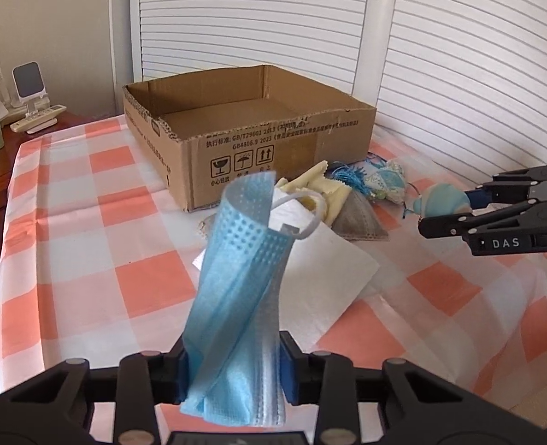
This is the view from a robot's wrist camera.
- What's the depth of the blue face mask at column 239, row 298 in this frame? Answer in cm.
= 11.2
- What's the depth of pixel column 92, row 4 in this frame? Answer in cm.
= 77.8
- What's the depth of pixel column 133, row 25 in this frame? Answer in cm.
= 89.8
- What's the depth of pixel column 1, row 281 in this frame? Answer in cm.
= 23.1
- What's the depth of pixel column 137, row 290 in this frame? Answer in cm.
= 24.4
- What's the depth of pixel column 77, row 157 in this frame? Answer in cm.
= 39.6
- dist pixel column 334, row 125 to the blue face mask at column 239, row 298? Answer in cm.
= 29.7
